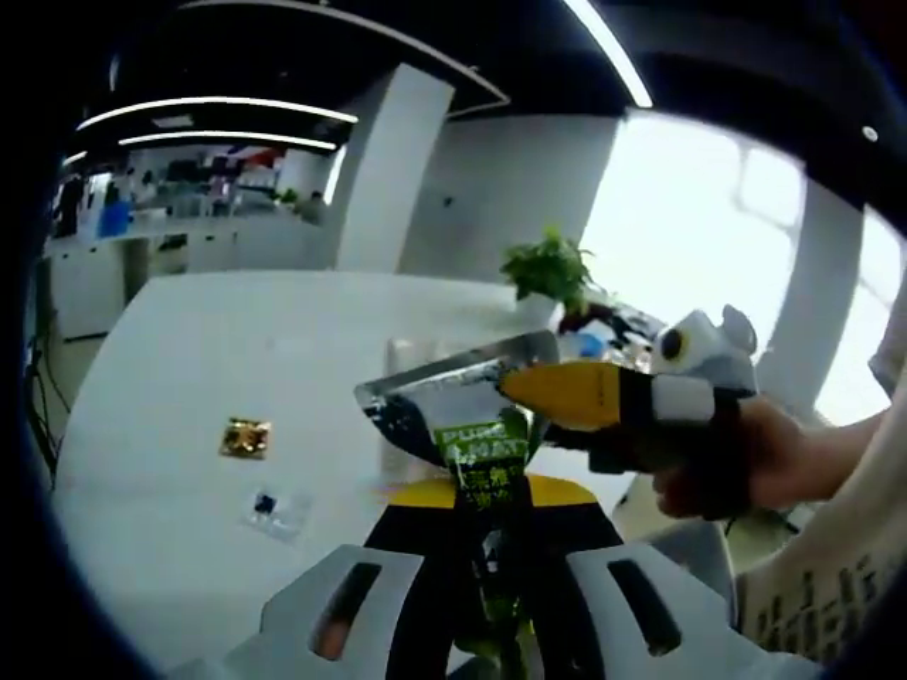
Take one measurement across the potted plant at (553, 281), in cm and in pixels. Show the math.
Real size ≈ 28.1 cm
Endpoints: (536, 244), (568, 313)
Size in pixels = √((568 − 536)² + (313 − 244)²) = 76 px
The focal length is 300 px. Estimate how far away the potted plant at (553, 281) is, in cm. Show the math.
Depth = focal length × real size ÷ size in pixels = 300 × 28.1 ÷ 76 = 110.9 cm
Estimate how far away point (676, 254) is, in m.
1.834
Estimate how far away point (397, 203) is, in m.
2.579
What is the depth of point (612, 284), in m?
2.218
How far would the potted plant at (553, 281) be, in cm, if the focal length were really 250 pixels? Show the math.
Depth = focal length × real size ÷ size in pixels = 250 × 28.1 ÷ 76 = 92.4 cm
